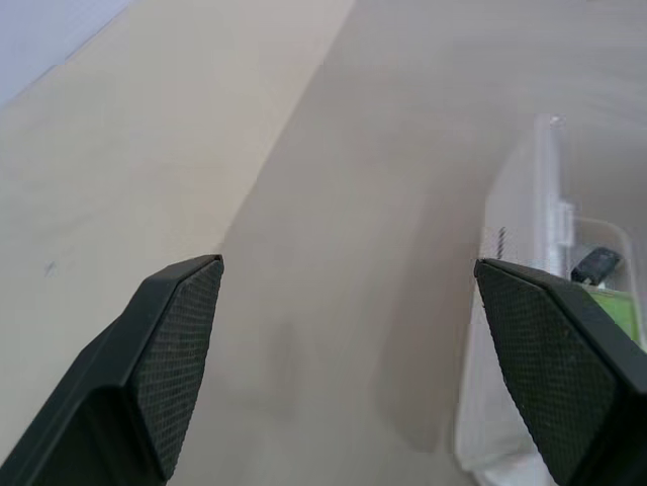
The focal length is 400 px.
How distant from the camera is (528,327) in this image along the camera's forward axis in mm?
77

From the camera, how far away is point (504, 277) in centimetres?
8.9

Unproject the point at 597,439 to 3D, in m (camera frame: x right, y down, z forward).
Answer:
(0.042, 0.030, 0.060)

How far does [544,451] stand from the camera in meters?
0.07

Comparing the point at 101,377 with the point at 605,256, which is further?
the point at 605,256

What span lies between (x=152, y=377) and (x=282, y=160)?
1.103ft

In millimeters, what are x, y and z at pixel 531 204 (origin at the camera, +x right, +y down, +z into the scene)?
(108, -21, 207)

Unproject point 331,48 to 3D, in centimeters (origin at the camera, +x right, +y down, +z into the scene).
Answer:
(0.9, -24.4, 49.3)

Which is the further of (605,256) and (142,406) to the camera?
(605,256)

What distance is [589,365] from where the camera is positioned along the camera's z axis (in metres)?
0.06

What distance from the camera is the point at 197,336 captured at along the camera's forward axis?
0.08m

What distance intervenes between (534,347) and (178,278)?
6.9cm

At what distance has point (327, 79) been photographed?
457 mm

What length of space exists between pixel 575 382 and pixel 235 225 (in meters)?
0.30

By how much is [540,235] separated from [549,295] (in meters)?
0.13

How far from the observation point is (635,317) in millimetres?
250

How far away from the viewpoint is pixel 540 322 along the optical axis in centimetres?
7.3

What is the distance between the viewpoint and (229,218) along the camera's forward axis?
345 mm
